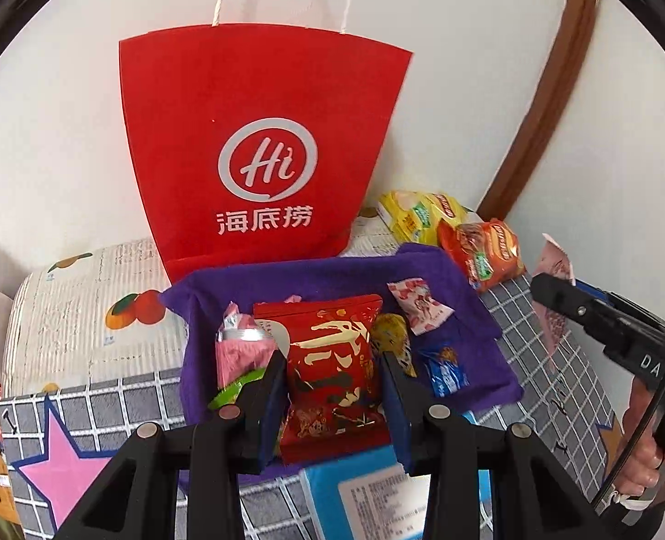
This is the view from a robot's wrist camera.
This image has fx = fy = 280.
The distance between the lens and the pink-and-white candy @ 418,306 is 315 mm.
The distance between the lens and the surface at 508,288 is 419 mm.
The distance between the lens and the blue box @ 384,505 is 145 mm.
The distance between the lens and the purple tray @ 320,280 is 322 mm.
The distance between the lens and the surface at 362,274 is 338 mm.
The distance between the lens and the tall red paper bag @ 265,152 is 210 mm.
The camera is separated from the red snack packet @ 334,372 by 99 mm.
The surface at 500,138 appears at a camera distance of 484 mm.
